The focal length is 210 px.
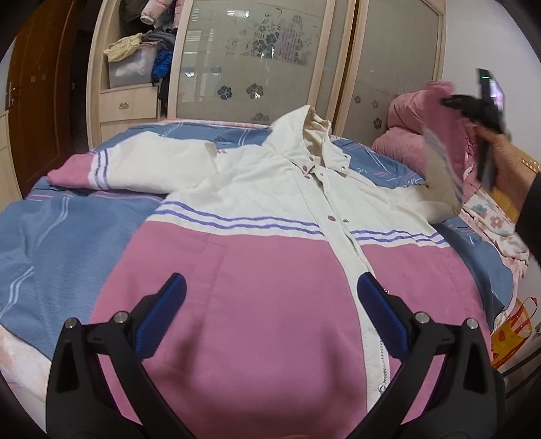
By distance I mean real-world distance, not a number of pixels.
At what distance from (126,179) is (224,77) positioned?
923mm

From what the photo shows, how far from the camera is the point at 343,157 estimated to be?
0.55 m

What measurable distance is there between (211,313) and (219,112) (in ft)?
3.64

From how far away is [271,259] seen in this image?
8.53 inches

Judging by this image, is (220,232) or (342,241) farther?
(342,241)

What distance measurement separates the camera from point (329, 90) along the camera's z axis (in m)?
1.05

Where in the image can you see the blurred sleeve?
(440,169)

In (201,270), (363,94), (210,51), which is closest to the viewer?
(201,270)

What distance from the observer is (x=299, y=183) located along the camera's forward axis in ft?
1.47

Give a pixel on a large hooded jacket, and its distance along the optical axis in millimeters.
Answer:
[256, 243], 236 millimeters

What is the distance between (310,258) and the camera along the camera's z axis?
0.754 feet

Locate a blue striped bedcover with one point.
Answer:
(50,229)

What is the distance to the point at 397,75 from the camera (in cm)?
98.3

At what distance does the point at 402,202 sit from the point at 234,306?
1.446 ft

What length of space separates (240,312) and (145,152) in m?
0.34

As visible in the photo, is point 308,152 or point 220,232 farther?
point 308,152

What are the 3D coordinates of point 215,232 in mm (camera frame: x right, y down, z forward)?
(-65, 21, 240)

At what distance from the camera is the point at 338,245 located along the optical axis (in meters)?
0.27

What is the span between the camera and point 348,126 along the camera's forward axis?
1.18 meters

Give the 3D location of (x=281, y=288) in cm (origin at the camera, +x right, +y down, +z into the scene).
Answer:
(0.9, 7.0, 18.6)
